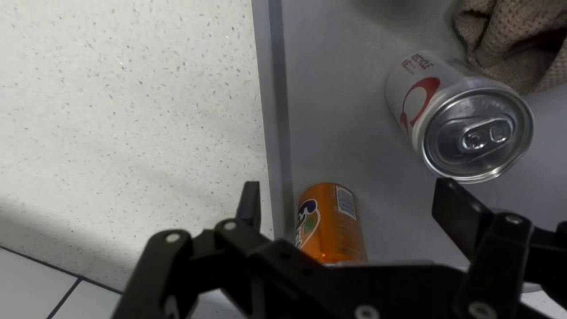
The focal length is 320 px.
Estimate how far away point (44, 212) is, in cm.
35.6
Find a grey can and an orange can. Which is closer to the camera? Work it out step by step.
Grey can: at (463, 116), depth ≈ 16.4 cm
Orange can: at (329, 239), depth ≈ 23.9 cm
Depths: 16.4 < 23.9
Closer to the camera: grey can
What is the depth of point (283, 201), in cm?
31.8
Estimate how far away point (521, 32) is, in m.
0.205
